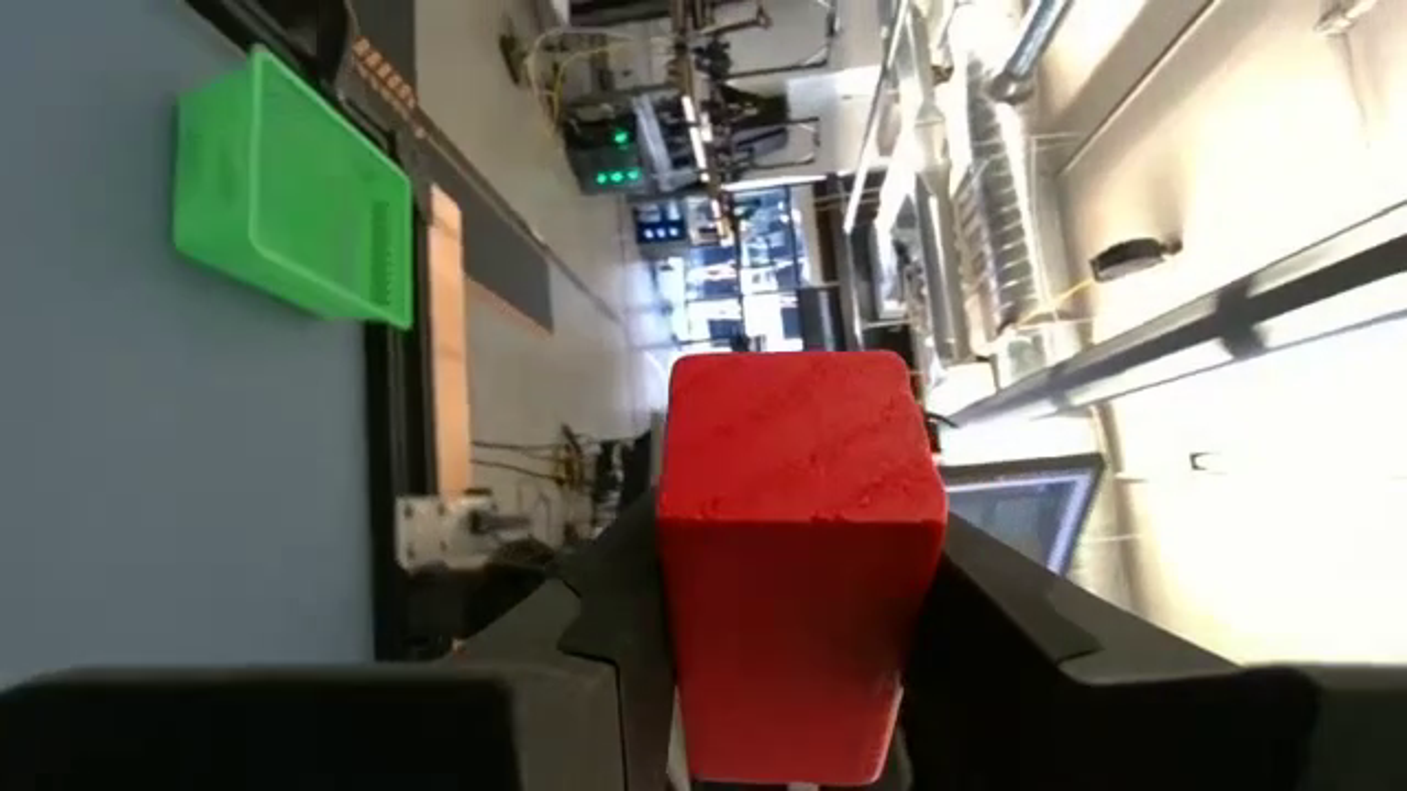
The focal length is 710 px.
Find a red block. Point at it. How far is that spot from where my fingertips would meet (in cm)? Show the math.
Where the fingertips would meet: pixel (775, 526), depth ~ 11.0 cm
Red block: pixel (803, 504), depth ~ 7.7 cm
Ahead = object depth - fingertip depth = 7.7 - 11.0 = -3.3 cm
Right of the fingertips ~ 0.0 cm
Down from the fingertips ~ -0.8 cm
Straight-line distance = sqrt(ahead**2 + right**2 + down**2) = sqrt((-3.3)**2 + 0.0**2 + (-0.8)**2) = 3.4 cm
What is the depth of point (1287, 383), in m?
2.89
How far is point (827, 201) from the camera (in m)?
5.52
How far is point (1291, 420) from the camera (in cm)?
288.7
